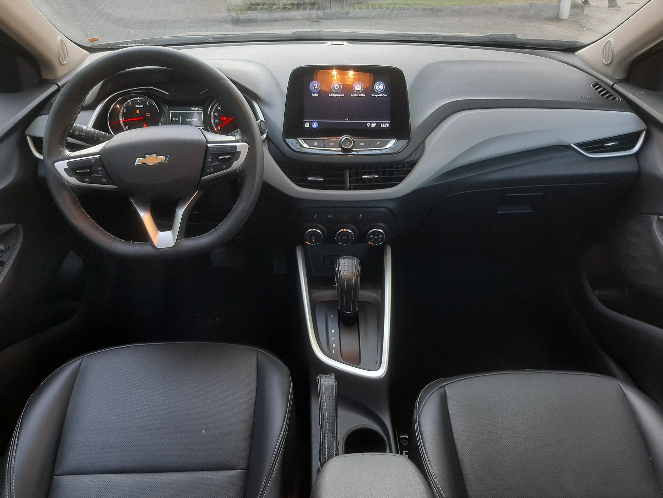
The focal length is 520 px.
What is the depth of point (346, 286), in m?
1.020
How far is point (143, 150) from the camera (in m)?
0.853
